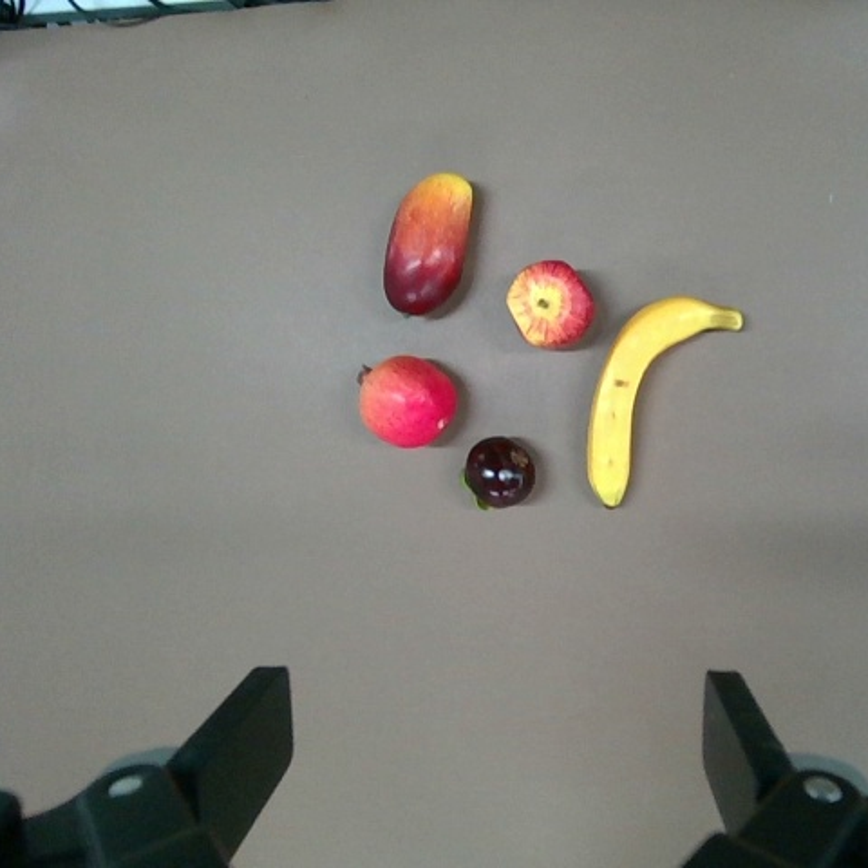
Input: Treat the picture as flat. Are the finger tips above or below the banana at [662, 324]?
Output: The finger tips appear below the banana at [662, 324] in the picture.
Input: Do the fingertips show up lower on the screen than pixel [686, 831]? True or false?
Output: False.
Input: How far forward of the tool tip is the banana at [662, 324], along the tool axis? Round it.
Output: Projected onto the approach axis, the distance from the fingertips to the banana at [662, 324] comes to 41cm.
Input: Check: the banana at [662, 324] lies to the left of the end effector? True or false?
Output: false
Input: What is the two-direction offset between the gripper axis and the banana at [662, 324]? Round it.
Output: The alignment correction needed for the banana at [662, 324] in the tool frame is 11cm right and 12cm up.
